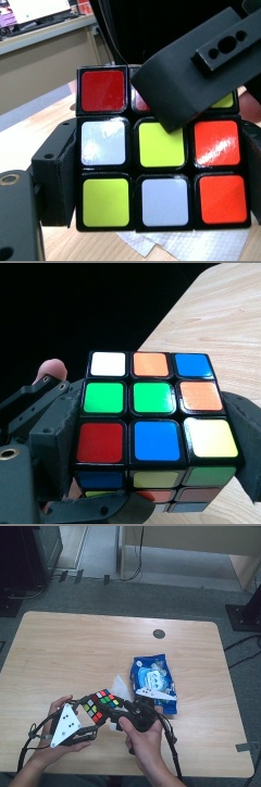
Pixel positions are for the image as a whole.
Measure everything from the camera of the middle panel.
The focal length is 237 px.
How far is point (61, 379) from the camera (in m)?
0.165
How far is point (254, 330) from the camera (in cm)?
31.3
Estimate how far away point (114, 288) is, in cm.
111.3
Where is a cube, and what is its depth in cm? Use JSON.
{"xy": [152, 410], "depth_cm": 8.3}
